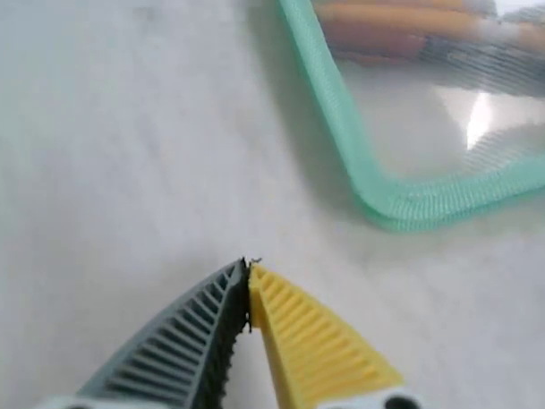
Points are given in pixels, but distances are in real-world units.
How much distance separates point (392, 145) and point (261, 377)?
99 mm

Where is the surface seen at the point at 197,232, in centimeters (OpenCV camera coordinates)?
(-3.0, 1.1, 16.2)

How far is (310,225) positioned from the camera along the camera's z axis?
0.155 metres

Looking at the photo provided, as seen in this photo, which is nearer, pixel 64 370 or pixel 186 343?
pixel 186 343

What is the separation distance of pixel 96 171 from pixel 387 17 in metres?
0.139

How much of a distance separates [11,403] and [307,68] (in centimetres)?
17.8

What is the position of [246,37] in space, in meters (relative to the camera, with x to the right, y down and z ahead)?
(-0.011, -0.073, 0.178)

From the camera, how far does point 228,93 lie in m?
0.174

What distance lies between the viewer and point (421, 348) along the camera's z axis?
13.9cm

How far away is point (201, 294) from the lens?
0.115 m

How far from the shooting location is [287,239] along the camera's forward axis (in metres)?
0.155

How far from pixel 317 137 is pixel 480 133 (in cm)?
6.0

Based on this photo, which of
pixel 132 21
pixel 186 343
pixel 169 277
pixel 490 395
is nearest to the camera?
pixel 186 343

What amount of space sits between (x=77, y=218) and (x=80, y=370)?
6.2cm

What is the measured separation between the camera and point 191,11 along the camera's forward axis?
187 millimetres

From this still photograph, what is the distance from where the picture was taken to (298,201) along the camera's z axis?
15.8cm

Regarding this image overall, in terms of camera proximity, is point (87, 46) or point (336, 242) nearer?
point (336, 242)

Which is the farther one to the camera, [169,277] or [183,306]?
[169,277]

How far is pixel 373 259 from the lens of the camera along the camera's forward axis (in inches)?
5.84

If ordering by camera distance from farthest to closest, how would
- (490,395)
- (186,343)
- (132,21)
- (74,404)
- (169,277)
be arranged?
(132,21) → (169,277) → (490,395) → (186,343) → (74,404)

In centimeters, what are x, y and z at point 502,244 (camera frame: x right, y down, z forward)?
(8.1, 1.4, 14.2)

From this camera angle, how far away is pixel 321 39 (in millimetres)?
159

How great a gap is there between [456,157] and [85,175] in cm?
15.3
